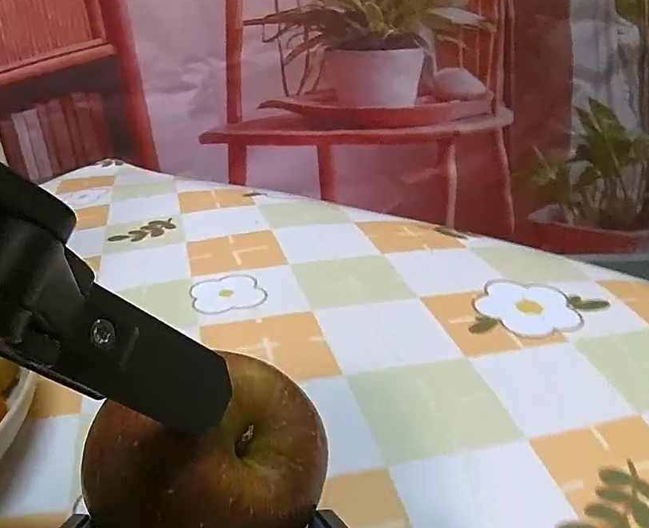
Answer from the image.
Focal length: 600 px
As the crow flies, the surface at (198, 430) to the surface at (241, 141) is 74.9 cm.
Of the surface at (112, 368) and the surface at (415, 124), the one in front from the camera's view is the surface at (112, 368).
In the comparison between the surface at (198, 430) and the surface at (192, 59), the closer to the camera is the surface at (198, 430).
The camera is separated from the surface at (106, 146) by 78.0 cm.
